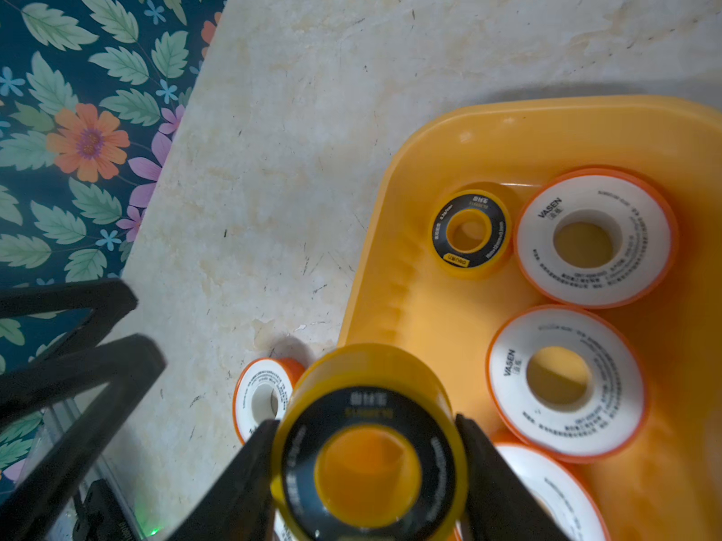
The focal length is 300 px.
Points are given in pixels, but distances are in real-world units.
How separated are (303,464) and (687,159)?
195 millimetres

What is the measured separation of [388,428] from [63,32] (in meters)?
0.60

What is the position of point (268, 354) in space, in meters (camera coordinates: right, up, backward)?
(-0.087, -0.073, -0.286)

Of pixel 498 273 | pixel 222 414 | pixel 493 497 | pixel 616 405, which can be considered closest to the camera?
pixel 493 497

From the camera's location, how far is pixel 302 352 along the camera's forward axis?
268 mm

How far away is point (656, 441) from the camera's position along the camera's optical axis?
0.498 feet

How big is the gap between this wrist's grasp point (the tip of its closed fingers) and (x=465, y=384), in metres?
0.12

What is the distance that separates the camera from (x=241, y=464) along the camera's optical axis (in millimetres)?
72

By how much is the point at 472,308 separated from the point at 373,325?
68 mm

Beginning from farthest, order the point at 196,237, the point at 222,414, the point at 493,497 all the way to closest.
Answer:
1. the point at 196,237
2. the point at 222,414
3. the point at 493,497

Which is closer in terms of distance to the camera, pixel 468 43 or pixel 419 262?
pixel 419 262

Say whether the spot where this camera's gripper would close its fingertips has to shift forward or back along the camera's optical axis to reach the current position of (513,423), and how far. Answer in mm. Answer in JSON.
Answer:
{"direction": "forward", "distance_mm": 65}

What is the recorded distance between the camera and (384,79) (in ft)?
0.91

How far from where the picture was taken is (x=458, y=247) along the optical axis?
0.20 metres

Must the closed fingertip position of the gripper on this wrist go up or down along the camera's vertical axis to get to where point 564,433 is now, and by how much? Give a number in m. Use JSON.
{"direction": "down", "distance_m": 0.025}

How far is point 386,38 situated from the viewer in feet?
0.93

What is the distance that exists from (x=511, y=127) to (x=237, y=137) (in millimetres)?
325

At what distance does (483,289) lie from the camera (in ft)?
0.66

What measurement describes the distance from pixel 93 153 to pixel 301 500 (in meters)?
0.58

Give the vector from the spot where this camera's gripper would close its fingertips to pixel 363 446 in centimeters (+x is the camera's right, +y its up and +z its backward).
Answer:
(0.2, 0.5, 1.5)

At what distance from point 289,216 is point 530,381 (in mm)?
239

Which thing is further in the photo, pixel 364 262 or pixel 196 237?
pixel 196 237

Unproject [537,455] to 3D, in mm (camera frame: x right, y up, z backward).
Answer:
(88, -86, -154)

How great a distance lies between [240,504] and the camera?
6.4cm

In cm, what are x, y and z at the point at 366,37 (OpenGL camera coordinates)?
(0.5, 21.7, -29.8)

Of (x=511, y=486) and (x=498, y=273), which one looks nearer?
(x=511, y=486)

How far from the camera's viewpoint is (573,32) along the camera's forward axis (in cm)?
20.8
